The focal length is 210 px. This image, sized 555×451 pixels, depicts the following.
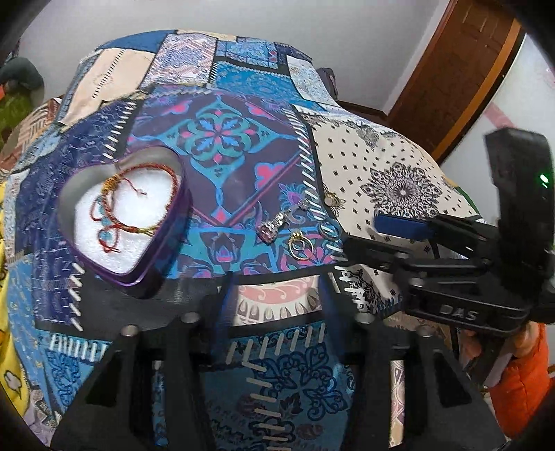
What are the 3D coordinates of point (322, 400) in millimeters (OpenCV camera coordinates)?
(27, 106, 93)

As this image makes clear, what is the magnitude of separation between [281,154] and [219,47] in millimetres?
529

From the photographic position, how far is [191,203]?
147 millimetres

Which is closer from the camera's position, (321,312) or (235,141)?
(321,312)

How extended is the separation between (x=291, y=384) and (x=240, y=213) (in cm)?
12.4

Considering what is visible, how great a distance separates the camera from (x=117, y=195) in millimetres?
109

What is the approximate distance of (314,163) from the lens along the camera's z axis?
21.4cm

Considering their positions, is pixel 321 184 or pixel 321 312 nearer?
pixel 321 312

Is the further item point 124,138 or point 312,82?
point 312,82

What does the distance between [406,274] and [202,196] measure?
0.489ft

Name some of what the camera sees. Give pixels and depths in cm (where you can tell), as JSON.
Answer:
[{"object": "stone ring", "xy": [269, 229]}, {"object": "purple heart-shaped tin", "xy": [104, 257], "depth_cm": 8.4}, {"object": "silver band", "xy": [329, 230]}, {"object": "gold ornate ring", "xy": [335, 200]}, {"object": "blue patchwork cloth", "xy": [222, 139], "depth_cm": 18.5}]

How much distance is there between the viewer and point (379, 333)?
6.3cm

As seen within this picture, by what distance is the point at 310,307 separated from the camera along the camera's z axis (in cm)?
13.4

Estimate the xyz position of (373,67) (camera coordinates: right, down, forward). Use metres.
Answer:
(0.817, -1.341, 1.324)

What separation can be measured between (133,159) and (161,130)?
6.6cm

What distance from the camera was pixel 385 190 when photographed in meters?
0.231

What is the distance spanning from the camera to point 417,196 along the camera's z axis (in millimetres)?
212

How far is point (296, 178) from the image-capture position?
200 mm
